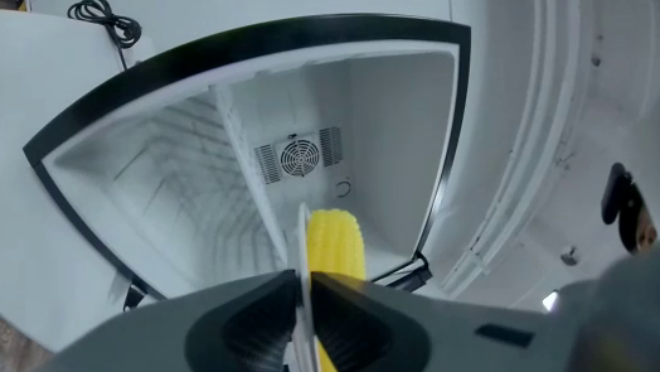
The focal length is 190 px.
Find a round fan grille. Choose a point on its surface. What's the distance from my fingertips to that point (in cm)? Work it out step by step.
Where the fingertips would meet: pixel (319, 267), depth: about 11.0 cm
Round fan grille: pixel (300, 158), depth: about 38.2 cm
Forward = object depth - fingertip depth = 38.2 - 11.0 = 27.2 cm
Right of the fingertips: about -2.1 cm
Down from the fingertips: about -9.7 cm
Straight-line distance = sqrt(forward^2 + right^2 + down^2) = sqrt(27.2^2 + (-2.1)^2 + (-9.7)^2) = 29.0 cm
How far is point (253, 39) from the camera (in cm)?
10.3
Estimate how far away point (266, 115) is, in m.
0.33
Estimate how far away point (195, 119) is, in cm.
29.1
